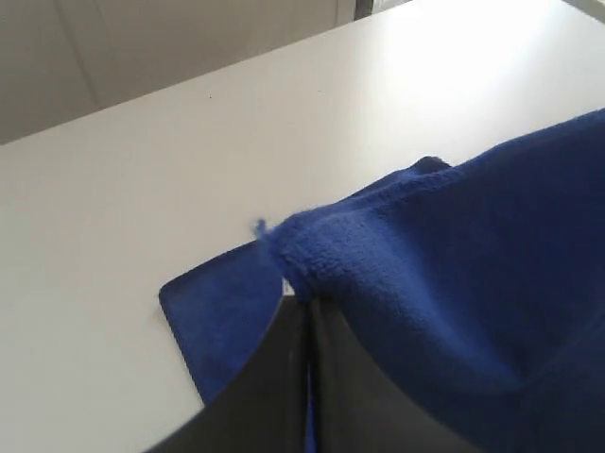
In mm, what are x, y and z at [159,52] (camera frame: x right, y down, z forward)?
(-197, -214, 652)

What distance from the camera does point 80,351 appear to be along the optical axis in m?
0.352

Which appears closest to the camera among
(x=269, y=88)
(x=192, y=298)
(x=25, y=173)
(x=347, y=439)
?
(x=347, y=439)

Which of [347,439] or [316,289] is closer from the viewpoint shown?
[347,439]

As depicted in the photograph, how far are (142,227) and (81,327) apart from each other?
0.327ft

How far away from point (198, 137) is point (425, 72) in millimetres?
274

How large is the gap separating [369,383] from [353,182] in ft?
1.280

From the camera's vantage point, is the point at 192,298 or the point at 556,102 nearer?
the point at 192,298

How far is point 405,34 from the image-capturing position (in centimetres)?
62.7

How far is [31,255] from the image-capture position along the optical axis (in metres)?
0.406

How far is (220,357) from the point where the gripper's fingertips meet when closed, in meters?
0.235

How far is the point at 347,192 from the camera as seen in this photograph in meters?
0.452

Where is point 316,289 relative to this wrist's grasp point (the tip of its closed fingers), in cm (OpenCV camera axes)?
(0.2, -1.0, 0.1)

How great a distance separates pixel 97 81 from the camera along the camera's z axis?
0.620m

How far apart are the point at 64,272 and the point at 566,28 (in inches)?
26.14

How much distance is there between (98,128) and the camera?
515 millimetres

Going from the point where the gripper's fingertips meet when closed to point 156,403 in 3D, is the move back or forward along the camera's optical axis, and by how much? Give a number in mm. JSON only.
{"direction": "forward", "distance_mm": 210}

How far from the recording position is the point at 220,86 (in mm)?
566

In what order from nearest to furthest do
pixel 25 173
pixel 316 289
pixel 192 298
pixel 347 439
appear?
pixel 347 439 < pixel 316 289 < pixel 192 298 < pixel 25 173

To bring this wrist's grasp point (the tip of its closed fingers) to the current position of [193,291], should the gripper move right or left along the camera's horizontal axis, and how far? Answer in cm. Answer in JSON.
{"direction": "left", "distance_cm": 8.7}

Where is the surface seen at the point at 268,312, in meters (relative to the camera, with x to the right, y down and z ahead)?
(-0.024, 0.082, 0.357)

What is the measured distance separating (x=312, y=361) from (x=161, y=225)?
35.7 centimetres

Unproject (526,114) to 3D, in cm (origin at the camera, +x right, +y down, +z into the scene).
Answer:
(24.2, -9.8, 50.4)

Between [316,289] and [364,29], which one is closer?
[316,289]

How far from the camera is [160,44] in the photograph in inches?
25.50

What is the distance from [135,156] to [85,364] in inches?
8.63

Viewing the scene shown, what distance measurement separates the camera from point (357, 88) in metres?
0.564
